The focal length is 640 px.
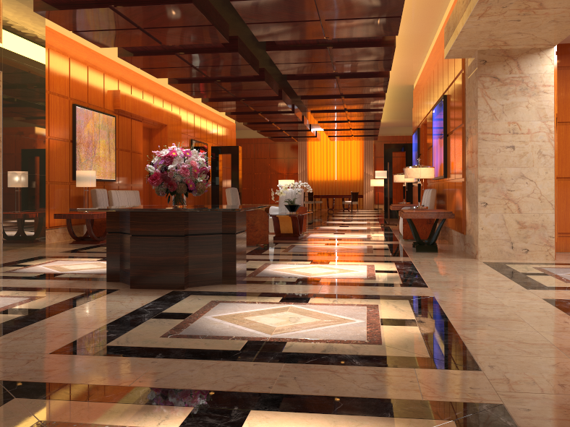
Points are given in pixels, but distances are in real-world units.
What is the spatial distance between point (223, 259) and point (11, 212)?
522 cm

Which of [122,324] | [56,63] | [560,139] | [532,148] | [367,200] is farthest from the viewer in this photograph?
[367,200]

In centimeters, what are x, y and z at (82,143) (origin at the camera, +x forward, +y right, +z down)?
(1234, -394, -137)

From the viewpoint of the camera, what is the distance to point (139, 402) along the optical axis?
8.92ft

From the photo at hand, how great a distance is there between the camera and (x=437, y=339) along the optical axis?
3.90 meters

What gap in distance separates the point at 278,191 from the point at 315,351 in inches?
346

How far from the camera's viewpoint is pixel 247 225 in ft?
33.9

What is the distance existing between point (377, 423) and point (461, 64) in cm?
788

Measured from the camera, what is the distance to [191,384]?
299 centimetres

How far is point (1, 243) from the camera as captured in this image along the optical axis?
9.64m

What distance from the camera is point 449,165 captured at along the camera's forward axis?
430 inches

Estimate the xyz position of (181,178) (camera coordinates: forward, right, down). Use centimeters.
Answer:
(619, -100, -35)

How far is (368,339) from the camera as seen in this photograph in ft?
12.8

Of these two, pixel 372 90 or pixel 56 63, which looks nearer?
pixel 56 63

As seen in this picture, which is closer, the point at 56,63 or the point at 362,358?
the point at 362,358

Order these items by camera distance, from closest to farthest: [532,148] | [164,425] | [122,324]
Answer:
[164,425] → [122,324] → [532,148]

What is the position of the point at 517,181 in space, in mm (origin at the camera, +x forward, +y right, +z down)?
(8361, 2997, -414)

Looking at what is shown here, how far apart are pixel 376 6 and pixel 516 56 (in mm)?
1919

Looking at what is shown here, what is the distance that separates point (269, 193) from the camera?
111 ft

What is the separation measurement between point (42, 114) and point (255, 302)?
23.7 feet

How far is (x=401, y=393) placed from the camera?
2873mm

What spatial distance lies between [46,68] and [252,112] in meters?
9.18

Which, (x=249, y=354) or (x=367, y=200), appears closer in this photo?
(x=249, y=354)
